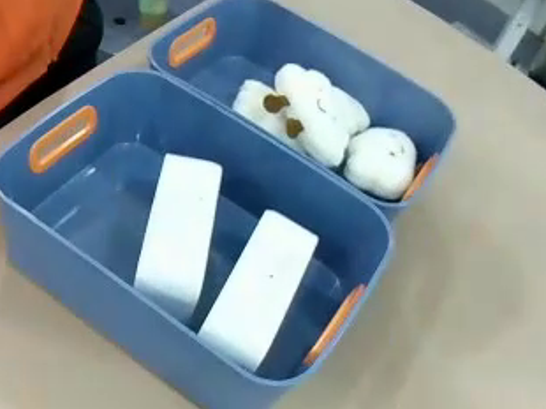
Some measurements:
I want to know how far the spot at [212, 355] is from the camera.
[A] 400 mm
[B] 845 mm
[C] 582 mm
A
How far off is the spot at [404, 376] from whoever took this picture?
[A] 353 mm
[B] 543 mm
B
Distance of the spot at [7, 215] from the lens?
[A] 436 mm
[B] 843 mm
A
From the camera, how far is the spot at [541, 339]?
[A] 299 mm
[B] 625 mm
B
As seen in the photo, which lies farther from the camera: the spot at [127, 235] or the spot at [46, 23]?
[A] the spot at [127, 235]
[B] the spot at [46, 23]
B
